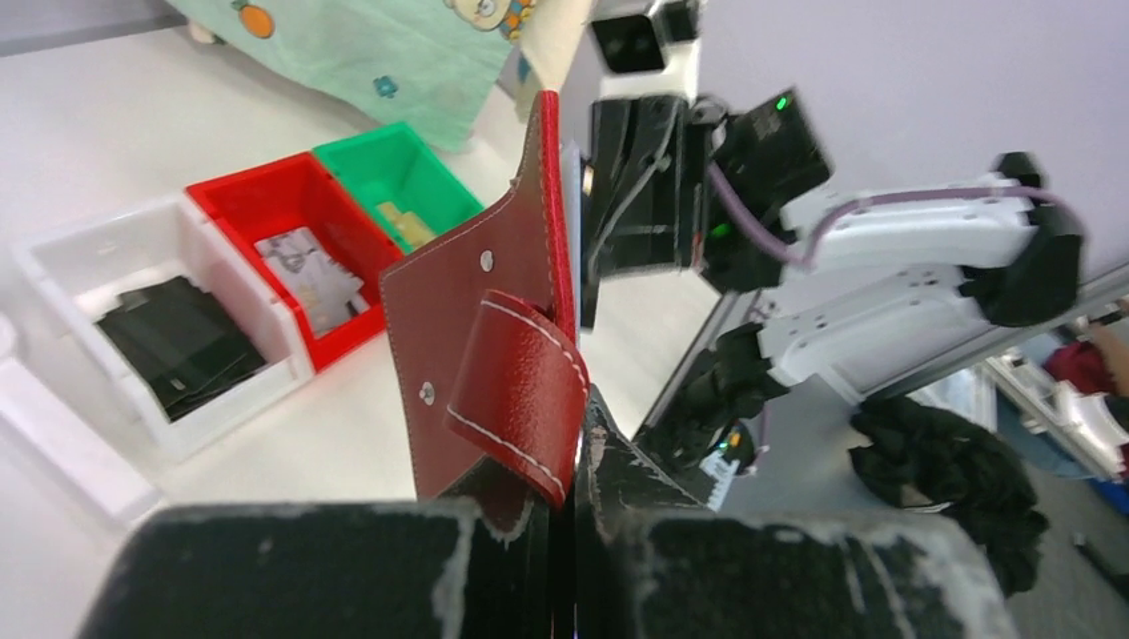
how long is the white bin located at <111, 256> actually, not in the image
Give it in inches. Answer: 7.1 in
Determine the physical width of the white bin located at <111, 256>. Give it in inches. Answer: 4.9 in
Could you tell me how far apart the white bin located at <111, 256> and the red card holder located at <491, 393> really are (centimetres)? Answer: 51.7 cm
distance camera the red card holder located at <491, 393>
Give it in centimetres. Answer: 8.6 cm
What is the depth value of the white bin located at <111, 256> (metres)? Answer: 0.454 m
